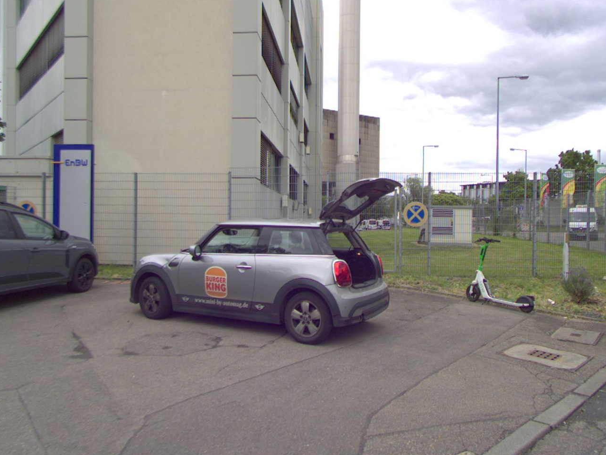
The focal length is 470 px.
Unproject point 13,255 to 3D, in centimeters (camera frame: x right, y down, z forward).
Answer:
(-439, 40, 717)

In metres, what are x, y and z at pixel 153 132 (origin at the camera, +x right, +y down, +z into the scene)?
(-4.42, -2.71, 13.95)

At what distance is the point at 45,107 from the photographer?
1704 centimetres

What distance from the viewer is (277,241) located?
5939 millimetres

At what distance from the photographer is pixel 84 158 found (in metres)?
11.4

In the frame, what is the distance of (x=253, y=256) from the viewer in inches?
233

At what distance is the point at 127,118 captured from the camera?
14.0 m

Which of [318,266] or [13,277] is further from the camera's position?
[13,277]

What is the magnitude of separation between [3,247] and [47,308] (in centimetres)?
108

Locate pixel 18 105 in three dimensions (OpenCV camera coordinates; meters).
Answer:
(-12.73, -5.24, 21.04)

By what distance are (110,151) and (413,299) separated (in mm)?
10148

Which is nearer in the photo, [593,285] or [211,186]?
[593,285]

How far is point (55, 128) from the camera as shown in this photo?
15.8 meters

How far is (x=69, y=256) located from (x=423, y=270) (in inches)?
320

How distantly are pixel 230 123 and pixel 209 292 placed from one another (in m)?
8.41

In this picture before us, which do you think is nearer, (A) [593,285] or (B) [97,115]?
(A) [593,285]

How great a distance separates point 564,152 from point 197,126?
6581cm

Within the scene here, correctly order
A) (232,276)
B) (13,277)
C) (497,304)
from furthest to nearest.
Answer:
(497,304) > (13,277) > (232,276)

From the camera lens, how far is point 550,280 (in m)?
10.3

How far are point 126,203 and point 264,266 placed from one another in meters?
9.62

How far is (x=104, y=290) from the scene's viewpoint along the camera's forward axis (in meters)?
8.97

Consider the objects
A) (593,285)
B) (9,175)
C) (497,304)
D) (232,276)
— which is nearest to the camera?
(232,276)

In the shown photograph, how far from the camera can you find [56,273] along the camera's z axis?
8125mm
